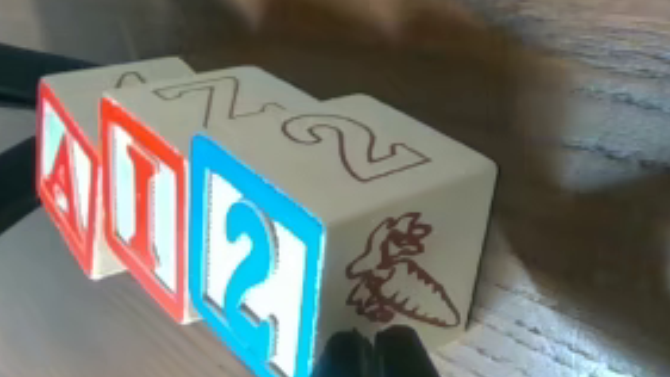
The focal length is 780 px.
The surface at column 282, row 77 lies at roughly 13.9 cm from the camera.
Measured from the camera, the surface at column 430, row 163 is 10.2 cm away.
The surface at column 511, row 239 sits 10.6 cm from the camera.
